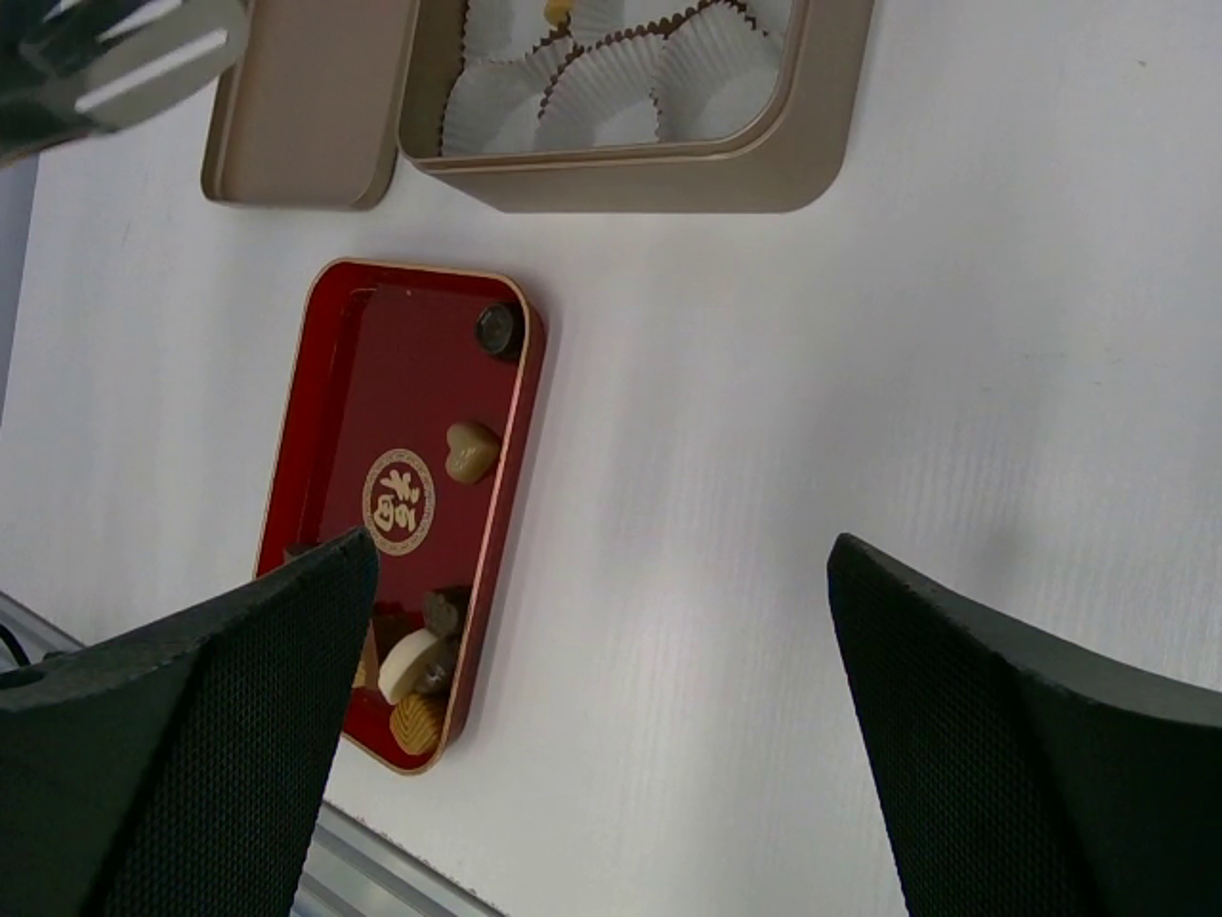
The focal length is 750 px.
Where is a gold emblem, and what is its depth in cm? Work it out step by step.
Location: (396, 501)
Opposite edges: (399, 449), (399, 554)
Span in pixels = 554 − 449 = 105 px
Actual span ≈ 5.5 cm
Depth = focal length × actual span ÷ span in pixels = 750 × 5.5 ÷ 105 = 39.3 cm
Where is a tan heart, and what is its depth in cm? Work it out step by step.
Location: (472, 444)
Opposite edges: (472, 423), (472, 482)
Span in pixels = 482 − 423 = 59 px
Actual span ≈ 2.8 cm
Depth = focal length × actual span ÷ span in pixels = 750 × 2.8 ÷ 59 = 35.6 cm
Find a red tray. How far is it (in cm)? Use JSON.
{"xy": [392, 363], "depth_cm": 40.0}
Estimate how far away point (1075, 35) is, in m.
0.236
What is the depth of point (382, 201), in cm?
41.5
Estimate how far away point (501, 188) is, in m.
0.322
